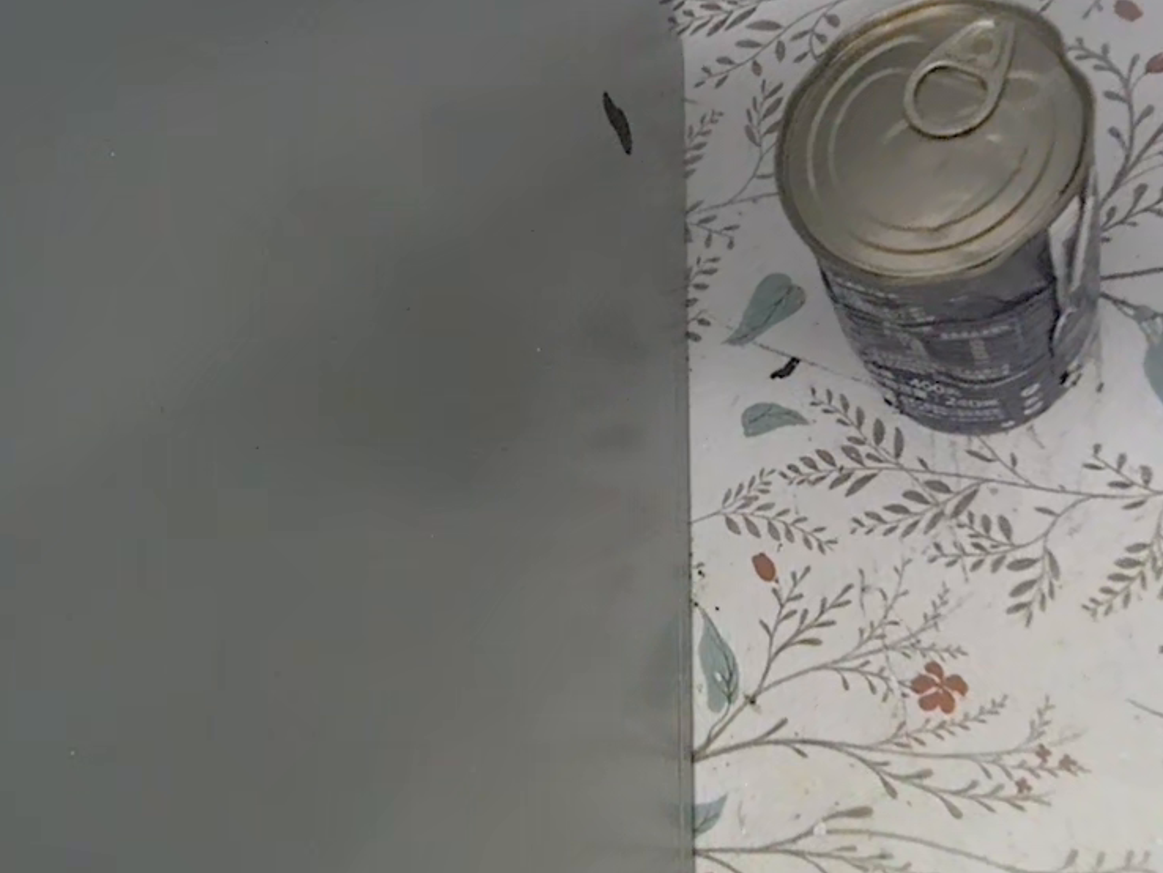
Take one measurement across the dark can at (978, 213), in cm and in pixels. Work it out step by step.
True span ~ 7.0 cm
Edge pixels: (786, 217), (1092, 211)
Span in the image = sqrt((1092 - 786)**2 + (217 - 211)**2) = 306 px
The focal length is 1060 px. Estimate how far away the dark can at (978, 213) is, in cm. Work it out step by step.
Depth = focal length * true span / span in the image = 1060 * 7.0 / 306 = 24.2 cm
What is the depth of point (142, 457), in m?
0.147
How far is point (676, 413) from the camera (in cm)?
36.5
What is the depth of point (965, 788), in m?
0.301
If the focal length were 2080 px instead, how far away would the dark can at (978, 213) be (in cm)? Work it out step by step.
Depth = focal length * true span / span in the image = 2080 * 7.0 / 306 = 47.6 cm
